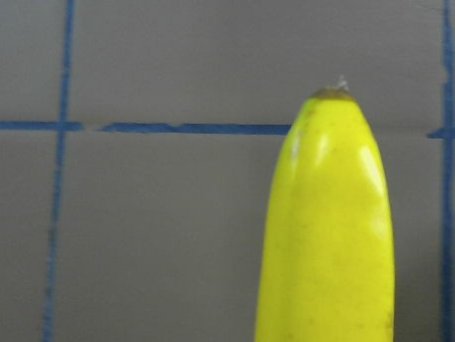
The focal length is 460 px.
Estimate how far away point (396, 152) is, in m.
0.422
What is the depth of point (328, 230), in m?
0.123
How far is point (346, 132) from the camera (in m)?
0.133
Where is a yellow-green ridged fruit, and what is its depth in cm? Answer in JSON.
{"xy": [324, 336], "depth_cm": 11.8}
